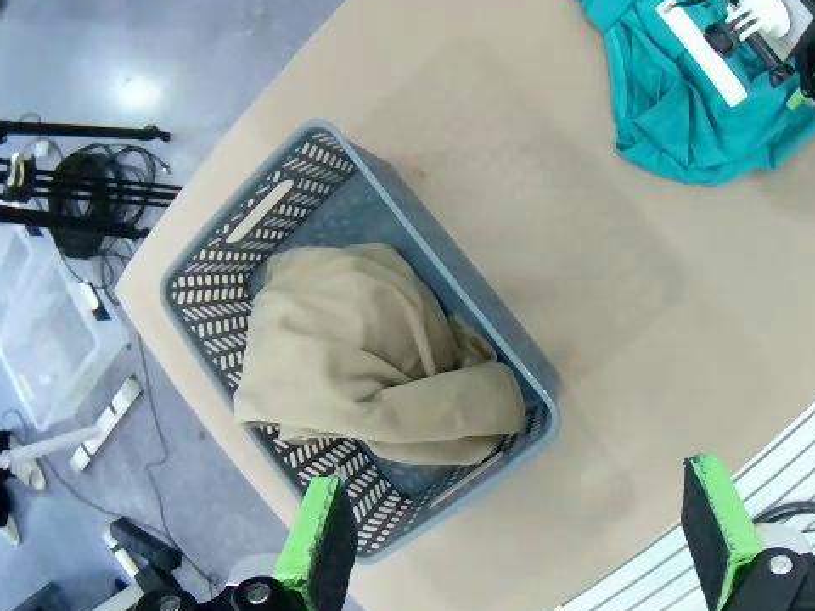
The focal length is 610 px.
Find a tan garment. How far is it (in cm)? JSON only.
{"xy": [357, 355], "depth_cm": 43.6}
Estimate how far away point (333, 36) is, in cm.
57.7
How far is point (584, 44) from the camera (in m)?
0.530
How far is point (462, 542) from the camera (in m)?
0.580
